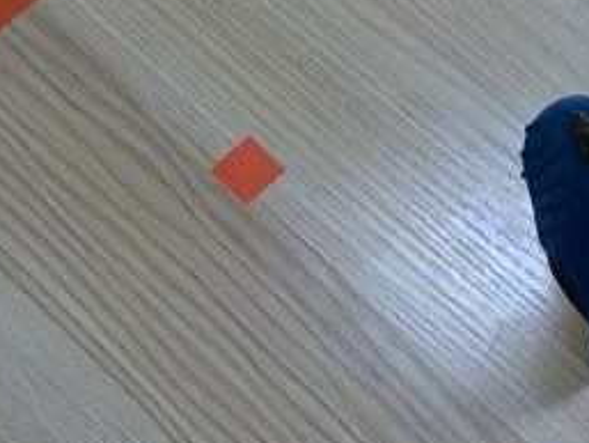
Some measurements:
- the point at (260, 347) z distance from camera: 0.317 meters
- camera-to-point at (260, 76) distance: 0.341 meters
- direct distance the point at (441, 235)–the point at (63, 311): 0.137 meters
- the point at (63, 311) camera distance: 0.313 meters
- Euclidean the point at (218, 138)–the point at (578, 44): 0.152 meters
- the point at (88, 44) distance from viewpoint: 0.337 meters
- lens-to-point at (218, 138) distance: 0.334 meters
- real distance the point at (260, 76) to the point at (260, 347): 0.101 meters
